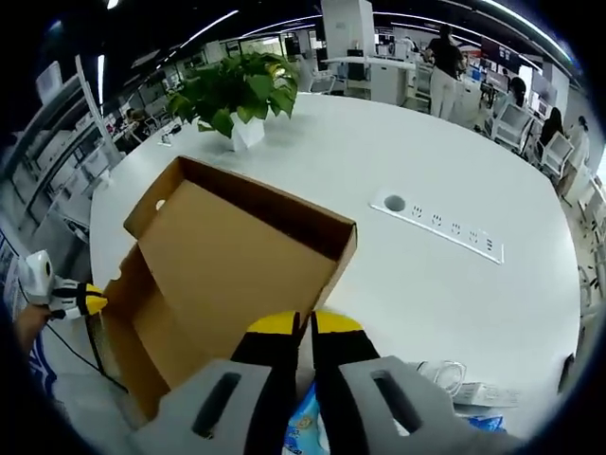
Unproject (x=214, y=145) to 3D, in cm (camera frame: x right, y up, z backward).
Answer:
(-31.6, 27.7, -61.5)

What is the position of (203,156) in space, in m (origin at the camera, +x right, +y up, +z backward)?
(-0.335, 0.222, -0.575)

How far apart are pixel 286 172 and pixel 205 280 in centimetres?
32.0

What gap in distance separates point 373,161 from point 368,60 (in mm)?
2979

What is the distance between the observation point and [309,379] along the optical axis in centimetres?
18.8

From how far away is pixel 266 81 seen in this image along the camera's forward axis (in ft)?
1.210

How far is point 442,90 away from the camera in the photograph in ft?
4.827

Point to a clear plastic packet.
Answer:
(446,376)

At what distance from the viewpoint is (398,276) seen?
0.257m

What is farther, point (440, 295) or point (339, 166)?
point (339, 166)

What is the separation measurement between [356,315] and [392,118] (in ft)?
2.115

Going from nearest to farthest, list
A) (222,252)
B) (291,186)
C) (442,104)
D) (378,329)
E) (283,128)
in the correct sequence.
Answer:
1. (222,252)
2. (378,329)
3. (291,186)
4. (283,128)
5. (442,104)

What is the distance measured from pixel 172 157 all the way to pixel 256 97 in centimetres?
48.3

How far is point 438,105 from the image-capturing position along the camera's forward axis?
165.8cm

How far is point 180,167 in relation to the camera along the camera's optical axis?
0.265 meters

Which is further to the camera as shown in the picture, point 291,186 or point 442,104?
point 442,104

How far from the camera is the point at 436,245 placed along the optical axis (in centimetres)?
27.4

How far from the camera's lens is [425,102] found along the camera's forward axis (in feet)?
6.571
